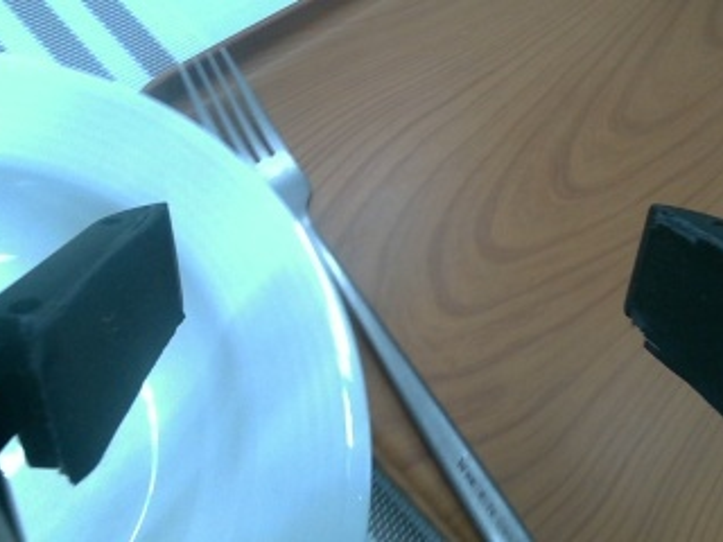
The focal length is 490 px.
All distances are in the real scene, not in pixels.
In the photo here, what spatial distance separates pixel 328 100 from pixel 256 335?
0.10 meters

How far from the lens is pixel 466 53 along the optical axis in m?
0.21

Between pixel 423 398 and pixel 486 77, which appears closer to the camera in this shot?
pixel 423 398

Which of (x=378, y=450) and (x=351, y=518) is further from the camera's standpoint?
(x=378, y=450)

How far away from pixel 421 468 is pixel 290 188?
0.10 metres

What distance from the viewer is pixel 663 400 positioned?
173 mm

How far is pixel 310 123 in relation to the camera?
0.613ft

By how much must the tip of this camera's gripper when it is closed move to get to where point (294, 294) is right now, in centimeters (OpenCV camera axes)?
(-2.5, 1.1, 2.6)

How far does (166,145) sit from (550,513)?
16.3cm

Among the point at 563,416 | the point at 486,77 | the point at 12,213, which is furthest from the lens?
the point at 486,77

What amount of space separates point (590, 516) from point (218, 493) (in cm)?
11.7

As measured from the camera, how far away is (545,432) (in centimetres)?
16.1

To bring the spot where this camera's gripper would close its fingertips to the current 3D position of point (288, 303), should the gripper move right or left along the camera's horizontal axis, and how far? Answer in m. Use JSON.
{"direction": "left", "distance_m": 0.027}

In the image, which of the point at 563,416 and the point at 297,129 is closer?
the point at 563,416

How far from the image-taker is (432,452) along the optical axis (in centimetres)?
15.2

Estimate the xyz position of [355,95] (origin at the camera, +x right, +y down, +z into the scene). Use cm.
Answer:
(-0.2, -6.9, 19.4)

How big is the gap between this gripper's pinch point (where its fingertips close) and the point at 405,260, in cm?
6.7

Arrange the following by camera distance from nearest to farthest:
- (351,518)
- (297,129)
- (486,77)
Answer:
(351,518), (297,129), (486,77)

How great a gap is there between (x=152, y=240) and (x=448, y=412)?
111 millimetres

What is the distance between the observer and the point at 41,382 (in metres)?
0.06

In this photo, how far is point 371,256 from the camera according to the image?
6.79 inches

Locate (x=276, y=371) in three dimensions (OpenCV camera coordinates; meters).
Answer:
(-0.022, 0.026, 0.129)

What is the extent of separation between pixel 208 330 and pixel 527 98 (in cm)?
16.2

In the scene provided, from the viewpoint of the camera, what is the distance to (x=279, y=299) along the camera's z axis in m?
0.13

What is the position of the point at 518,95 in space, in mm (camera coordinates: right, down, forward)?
(67, -75, 208)

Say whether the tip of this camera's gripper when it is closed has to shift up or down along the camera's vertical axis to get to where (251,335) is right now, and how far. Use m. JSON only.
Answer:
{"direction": "down", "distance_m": 0.022}

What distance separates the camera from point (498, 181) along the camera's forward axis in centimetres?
19.1
